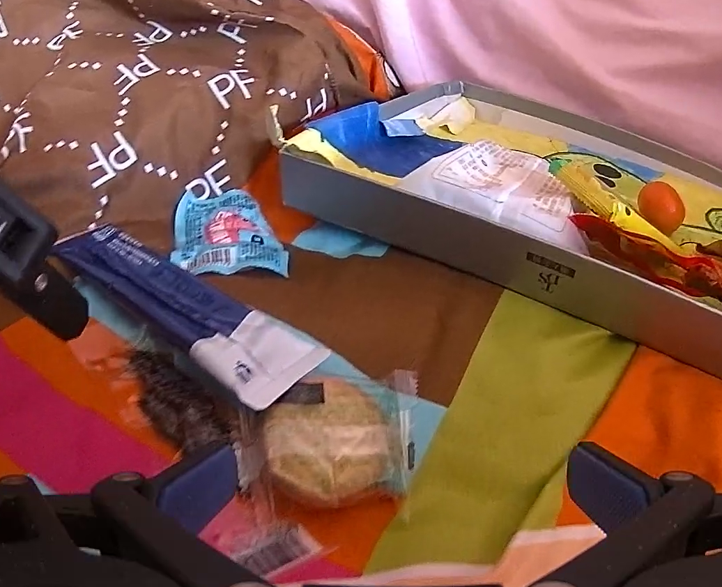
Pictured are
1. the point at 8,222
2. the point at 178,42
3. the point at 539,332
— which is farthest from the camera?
the point at 178,42

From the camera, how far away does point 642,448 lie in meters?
0.19

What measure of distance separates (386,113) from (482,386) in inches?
9.60

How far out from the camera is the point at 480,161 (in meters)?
0.28

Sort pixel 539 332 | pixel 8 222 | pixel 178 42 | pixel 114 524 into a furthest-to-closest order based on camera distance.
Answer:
pixel 178 42, pixel 539 332, pixel 8 222, pixel 114 524

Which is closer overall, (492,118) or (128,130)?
(128,130)

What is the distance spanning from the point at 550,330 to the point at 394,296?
0.253 ft

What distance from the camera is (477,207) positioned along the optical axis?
24.5 centimetres

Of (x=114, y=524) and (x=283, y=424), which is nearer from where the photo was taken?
(x=114, y=524)

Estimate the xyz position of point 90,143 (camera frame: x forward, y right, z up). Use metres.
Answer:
(0.277, -0.166, 0.093)

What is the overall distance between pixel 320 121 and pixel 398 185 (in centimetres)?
9.8

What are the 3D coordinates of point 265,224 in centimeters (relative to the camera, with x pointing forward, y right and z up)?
(31.7, -5.9, 4.3)

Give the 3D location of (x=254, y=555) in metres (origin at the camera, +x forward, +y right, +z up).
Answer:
(0.161, -0.039, -0.090)

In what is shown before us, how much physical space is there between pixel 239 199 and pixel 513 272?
18.2 cm

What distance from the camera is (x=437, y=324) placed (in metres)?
0.24

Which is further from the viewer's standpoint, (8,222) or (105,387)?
(105,387)

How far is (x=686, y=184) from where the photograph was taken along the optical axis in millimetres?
371

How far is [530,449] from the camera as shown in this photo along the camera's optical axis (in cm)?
19.5

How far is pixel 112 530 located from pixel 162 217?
266mm

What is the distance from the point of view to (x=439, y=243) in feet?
0.85

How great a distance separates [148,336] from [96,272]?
0.05 m

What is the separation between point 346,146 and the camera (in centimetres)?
34.0

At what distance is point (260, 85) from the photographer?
336mm
